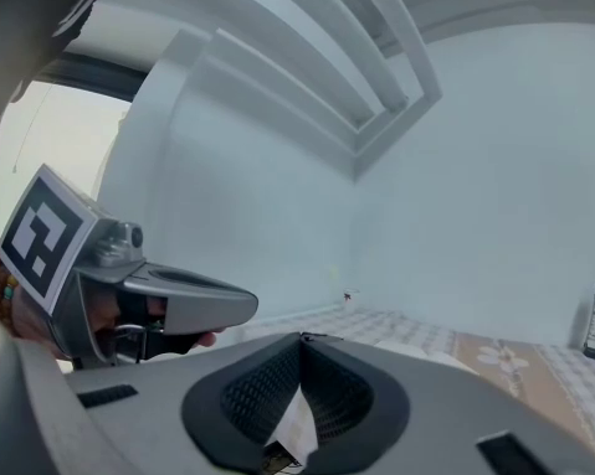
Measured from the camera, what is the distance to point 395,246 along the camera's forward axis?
823 millimetres

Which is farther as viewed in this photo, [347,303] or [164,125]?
[347,303]

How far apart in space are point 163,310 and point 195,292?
2.3 cm

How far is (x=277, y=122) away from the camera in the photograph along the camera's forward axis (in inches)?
27.45

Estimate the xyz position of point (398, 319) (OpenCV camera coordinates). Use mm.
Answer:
(428, 349, 701)

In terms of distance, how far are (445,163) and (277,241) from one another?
32.49 inches

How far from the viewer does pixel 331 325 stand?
2.040ft

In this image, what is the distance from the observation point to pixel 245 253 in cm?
61.0

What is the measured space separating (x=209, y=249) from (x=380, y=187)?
2.826 feet

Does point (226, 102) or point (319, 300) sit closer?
point (226, 102)

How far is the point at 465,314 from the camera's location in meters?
0.547

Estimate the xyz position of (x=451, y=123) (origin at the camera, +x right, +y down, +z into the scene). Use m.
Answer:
(0.741, -0.554, 0.665)

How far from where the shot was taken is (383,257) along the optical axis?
0.860 meters

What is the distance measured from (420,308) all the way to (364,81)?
3.836ft

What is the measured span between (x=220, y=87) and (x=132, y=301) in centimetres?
74.6

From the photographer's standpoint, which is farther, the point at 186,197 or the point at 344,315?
the point at 344,315

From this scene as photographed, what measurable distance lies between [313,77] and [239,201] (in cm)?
80.3

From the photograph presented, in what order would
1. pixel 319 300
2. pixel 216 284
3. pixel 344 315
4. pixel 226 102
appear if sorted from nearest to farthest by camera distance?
pixel 216 284
pixel 226 102
pixel 344 315
pixel 319 300

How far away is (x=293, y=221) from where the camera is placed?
29.59 inches

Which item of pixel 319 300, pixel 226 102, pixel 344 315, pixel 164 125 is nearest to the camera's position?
pixel 164 125

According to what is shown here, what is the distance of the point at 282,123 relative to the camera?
2.342 feet

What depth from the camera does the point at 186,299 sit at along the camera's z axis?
102 millimetres

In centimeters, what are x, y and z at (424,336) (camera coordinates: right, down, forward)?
(43.8, 34.4, 52.8)
